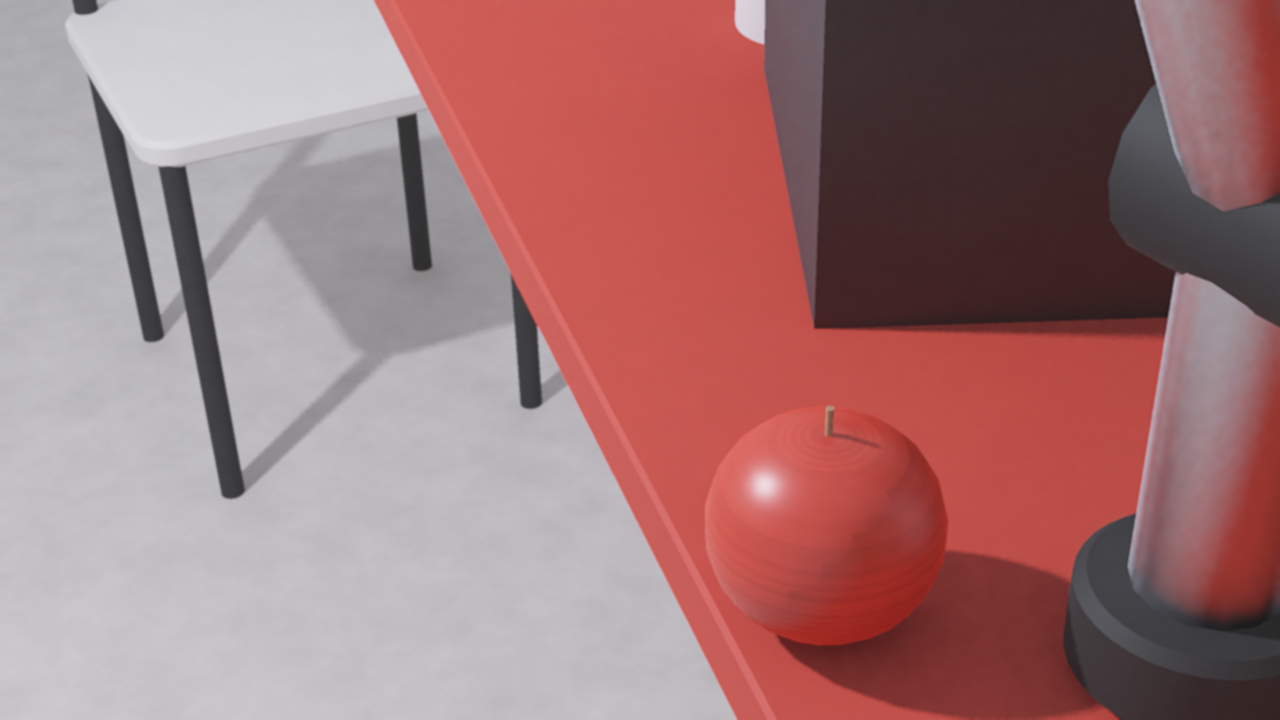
Can you tell how far the point at 1094,166 is from the camera? A rough figure will do. Tell me briefly. -> Close to 28 inches.
In the actual world, the point at 832,557 is how far from the point at 1094,166? A rough figure will do. Tell me briefly. -> I get 10 inches.
Say the depth of the point at 679,623. A rough figure will do. Tell me briefly. -> 74 inches, roughly.
In the actual world, the point at 863,138 is how far from the point at 679,623? A rough figure will do. Tell me briefly. -> ~49 inches
Depth to the point at 863,138, please. A rough figure will do. Tell me briefly. -> About 28 inches from the camera.
Find the depth of the point at 832,557. A rough figure will do. Tell me briefly. -> 22 inches or so.
